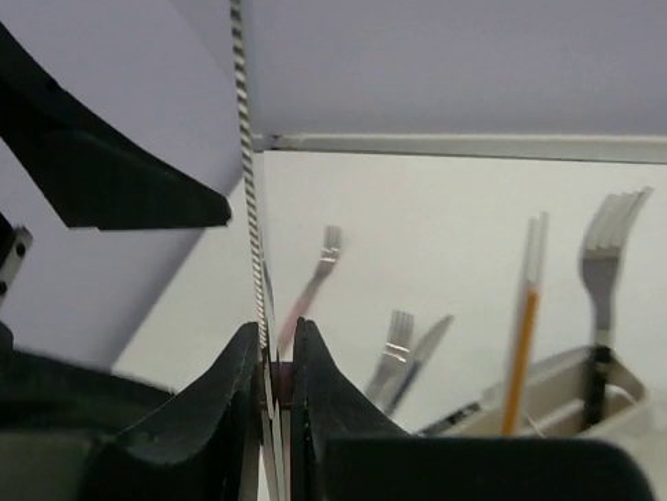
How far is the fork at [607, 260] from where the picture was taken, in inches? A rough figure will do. approx. 12 inches
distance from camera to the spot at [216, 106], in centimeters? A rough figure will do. approx. 87 centimeters
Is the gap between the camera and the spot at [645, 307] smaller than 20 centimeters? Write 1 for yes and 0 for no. 0
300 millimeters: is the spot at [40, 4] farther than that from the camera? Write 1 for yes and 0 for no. 1
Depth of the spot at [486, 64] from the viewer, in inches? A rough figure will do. approx. 24 inches
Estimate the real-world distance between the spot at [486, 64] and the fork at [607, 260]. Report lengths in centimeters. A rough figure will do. approx. 38 centimeters
